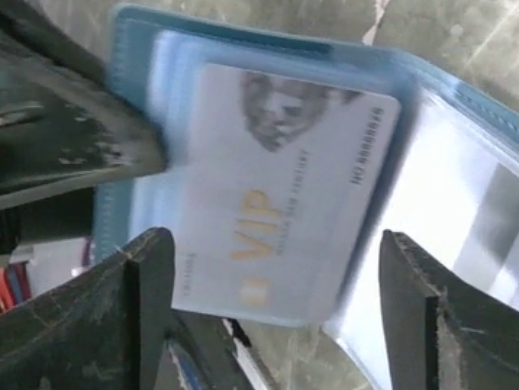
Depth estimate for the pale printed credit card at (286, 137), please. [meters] Approximately 0.171 meters
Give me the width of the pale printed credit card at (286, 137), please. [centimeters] Approximately 5.3 centimeters
